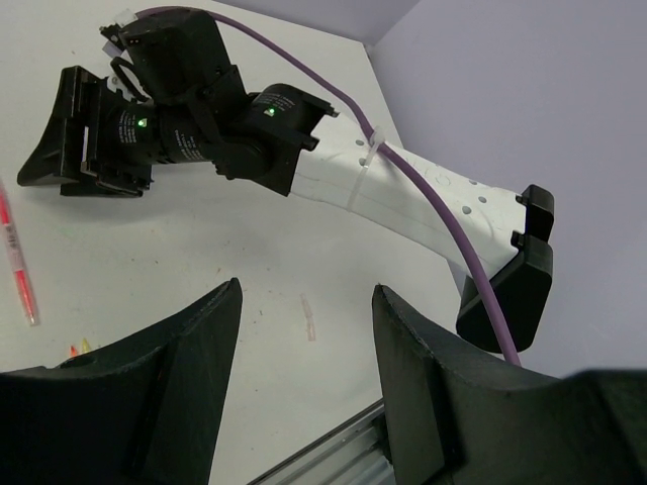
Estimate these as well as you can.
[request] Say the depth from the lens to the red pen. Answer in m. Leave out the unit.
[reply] 0.38
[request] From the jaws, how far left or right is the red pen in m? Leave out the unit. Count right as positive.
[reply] -0.29
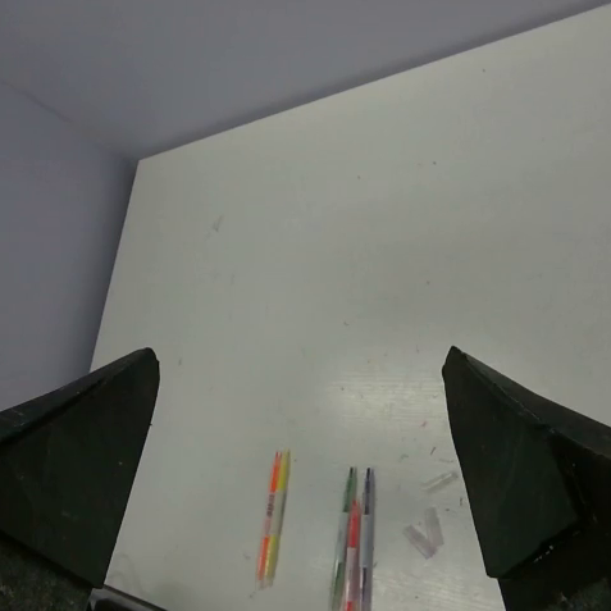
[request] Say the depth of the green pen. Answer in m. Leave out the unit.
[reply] 0.51
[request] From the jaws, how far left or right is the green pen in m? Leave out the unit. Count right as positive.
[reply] +0.03
